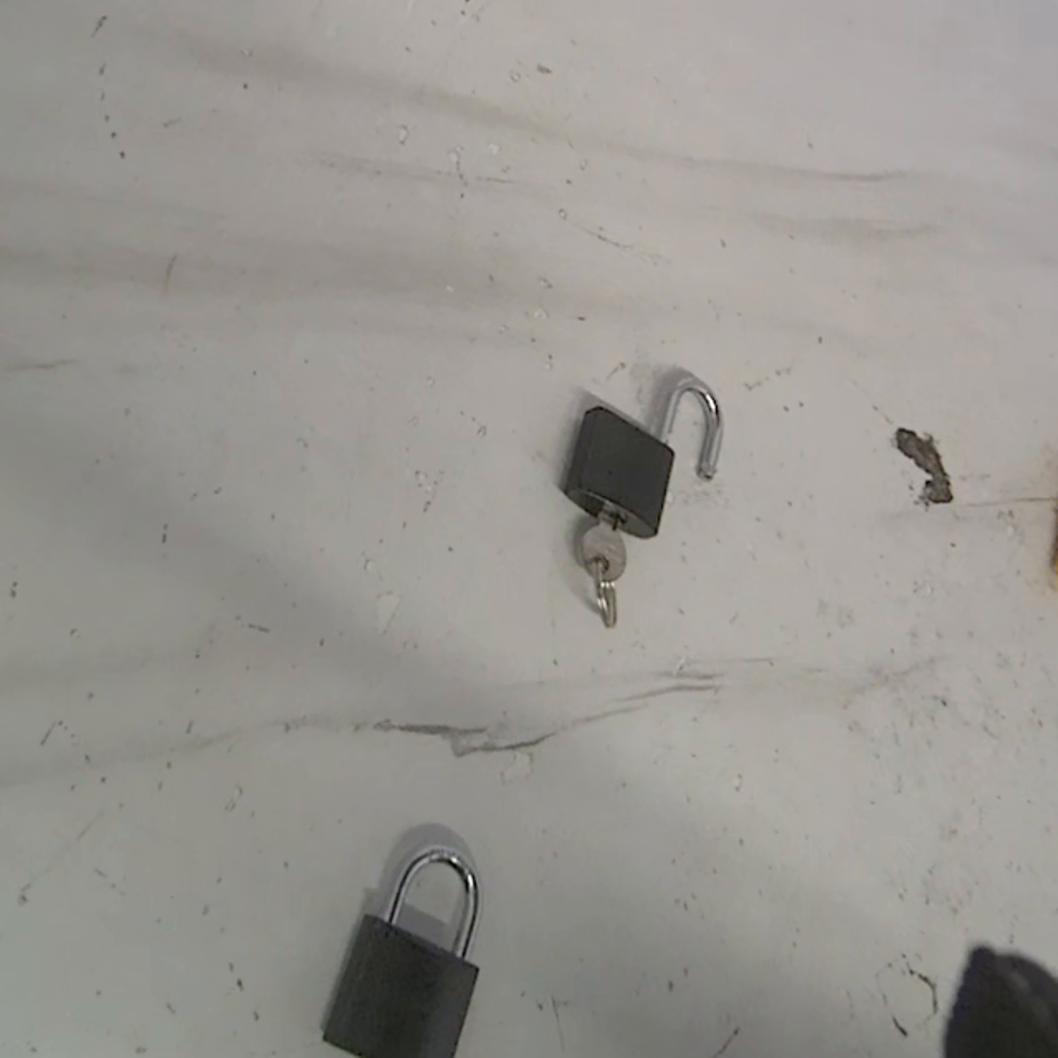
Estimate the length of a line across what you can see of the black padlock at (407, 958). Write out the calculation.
Real span ≈ 3.3 cm
Opposite edges: (352, 941), (475, 981)
Apparent span = √((475 - 352)² + (981 - 941)²) = 129 px
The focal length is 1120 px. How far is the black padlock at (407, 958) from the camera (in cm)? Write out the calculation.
Distance from the camera = focal length × real span / apparent span = 1120 × 3.3 / 129 = 28.7 cm
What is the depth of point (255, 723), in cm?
28.7
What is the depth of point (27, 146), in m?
0.306
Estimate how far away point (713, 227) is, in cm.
40.5
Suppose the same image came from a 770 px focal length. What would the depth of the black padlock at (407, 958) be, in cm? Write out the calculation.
Distance from the camera = focal length × real span / apparent span = 770 × 3.3 / 129 = 19.7 cm
